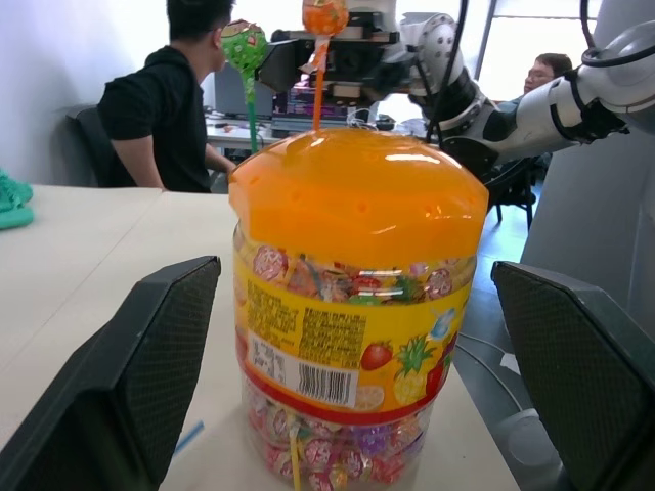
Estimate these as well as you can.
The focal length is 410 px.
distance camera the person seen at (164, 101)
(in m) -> Its depth is about 1.013 metres.
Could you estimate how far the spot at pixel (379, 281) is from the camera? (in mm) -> I'd estimate 170 millimetres.
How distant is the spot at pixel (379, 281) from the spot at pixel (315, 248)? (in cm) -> They're about 3.0 centimetres apart.
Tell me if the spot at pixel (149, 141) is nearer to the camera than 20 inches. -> No.
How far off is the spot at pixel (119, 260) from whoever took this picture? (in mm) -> I'd estimate 516 millimetres.
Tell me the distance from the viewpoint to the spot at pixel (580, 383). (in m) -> About 0.068 metres from the camera.
